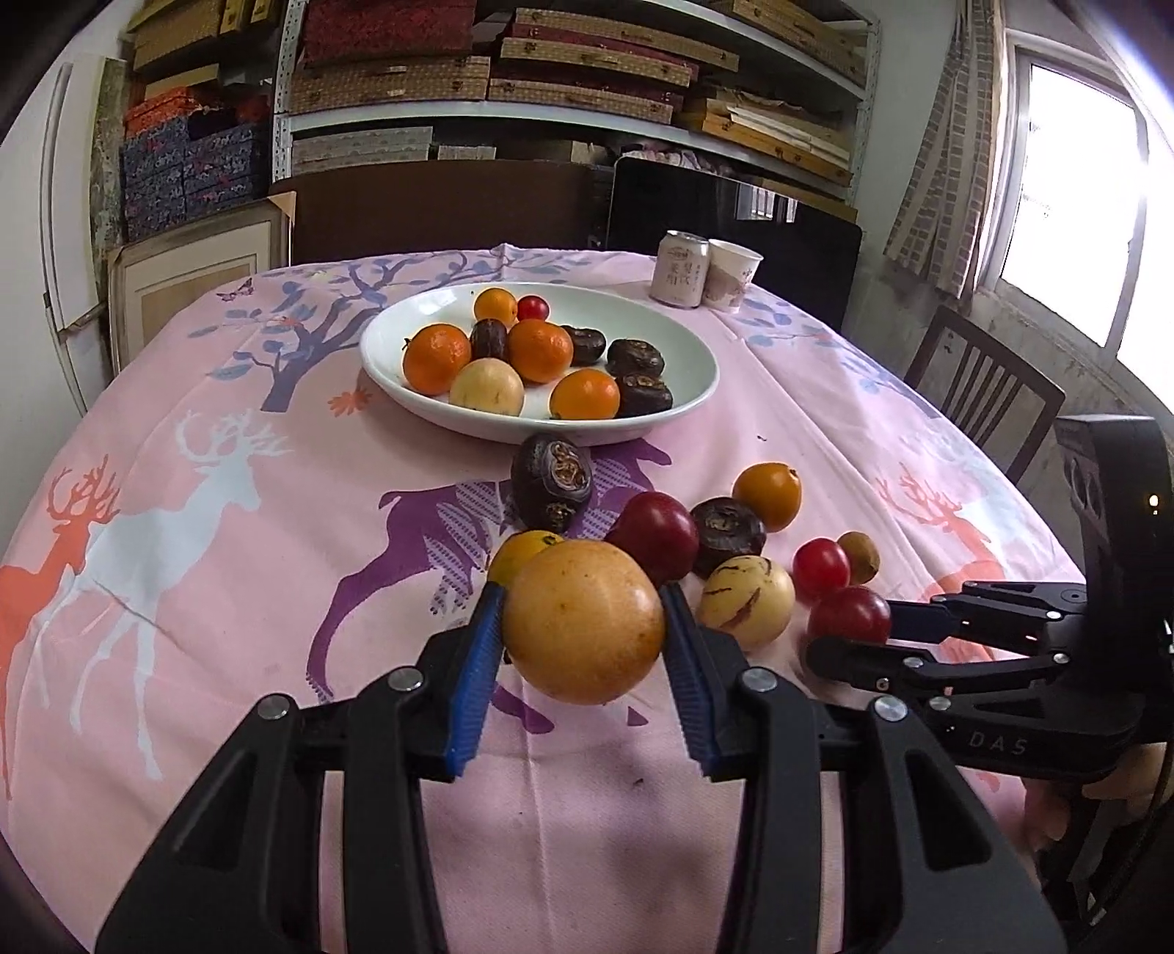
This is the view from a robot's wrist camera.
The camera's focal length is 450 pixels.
The horizontal direction the red cherry tomato at pixel [858, 614] must move in the image to reach the pale round fruit at pixel [585, 614] is left.
In image terms, the vertical direction the white plate at pixel [690, 369] must move to reach the pale round fruit at pixel [585, 614] is down.
toward the pale round fruit at pixel [585, 614], the camera-relative depth direction for the red cherry tomato at pixel [858, 614]: closer
Considering only the image's vertical axis, the way the paper cup lies from the red cherry tomato at pixel [858, 614] is up.
versus the pale round fruit at pixel [585, 614], the paper cup in camera depth: farther
